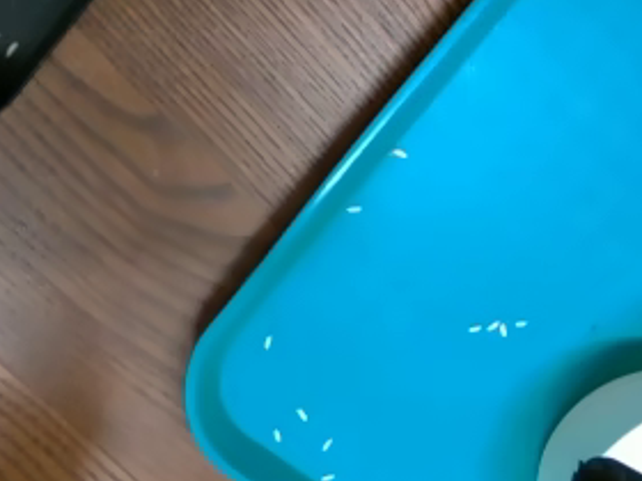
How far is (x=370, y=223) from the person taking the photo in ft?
0.985

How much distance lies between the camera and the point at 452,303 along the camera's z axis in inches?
12.41

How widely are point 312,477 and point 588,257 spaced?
0.147m

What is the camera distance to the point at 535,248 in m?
0.315

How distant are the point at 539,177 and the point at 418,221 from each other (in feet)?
0.166

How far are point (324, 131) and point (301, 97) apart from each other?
0.016 metres

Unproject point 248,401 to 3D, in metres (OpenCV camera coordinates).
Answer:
(-0.031, 0.068, 0.313)

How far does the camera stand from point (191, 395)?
0.293m

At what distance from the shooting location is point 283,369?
0.311 metres

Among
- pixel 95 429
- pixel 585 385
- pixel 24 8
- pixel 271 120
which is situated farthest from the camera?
pixel 585 385

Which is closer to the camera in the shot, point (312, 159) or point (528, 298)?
point (312, 159)

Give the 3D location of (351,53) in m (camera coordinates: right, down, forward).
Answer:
(0.011, -0.071, 0.285)

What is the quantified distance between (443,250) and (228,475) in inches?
4.97

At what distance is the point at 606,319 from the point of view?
32.9cm

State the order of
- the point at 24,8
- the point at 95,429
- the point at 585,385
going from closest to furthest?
1. the point at 24,8
2. the point at 95,429
3. the point at 585,385

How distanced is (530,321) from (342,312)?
79 millimetres

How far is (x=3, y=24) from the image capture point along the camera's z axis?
256 mm

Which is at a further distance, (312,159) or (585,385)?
(585,385)

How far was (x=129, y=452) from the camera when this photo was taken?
0.316 m

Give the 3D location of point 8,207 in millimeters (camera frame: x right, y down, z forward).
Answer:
(-122, -13, 278)

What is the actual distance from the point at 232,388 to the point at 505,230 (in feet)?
0.420

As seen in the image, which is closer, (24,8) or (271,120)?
(24,8)

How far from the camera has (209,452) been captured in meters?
0.299
